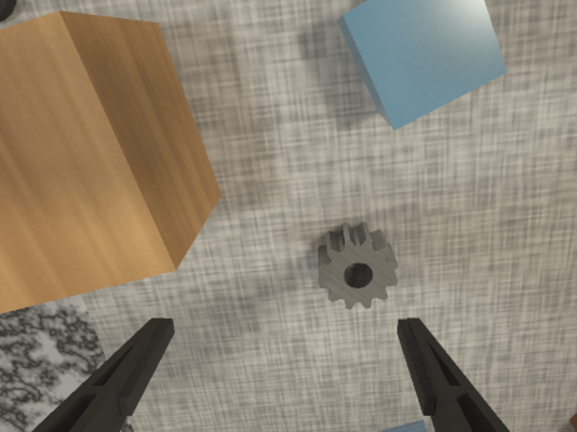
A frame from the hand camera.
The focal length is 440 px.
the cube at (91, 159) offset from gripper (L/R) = 4.3 cm to the left.
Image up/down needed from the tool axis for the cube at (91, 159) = Up.
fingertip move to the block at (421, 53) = 3.6 cm to the right, 6.4 cm up and 3.1 cm forward.
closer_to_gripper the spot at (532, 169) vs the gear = The gear.
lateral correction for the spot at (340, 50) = 1.6 cm to the right.
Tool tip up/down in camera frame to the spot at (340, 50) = Up.
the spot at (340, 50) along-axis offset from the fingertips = 6.4 cm.
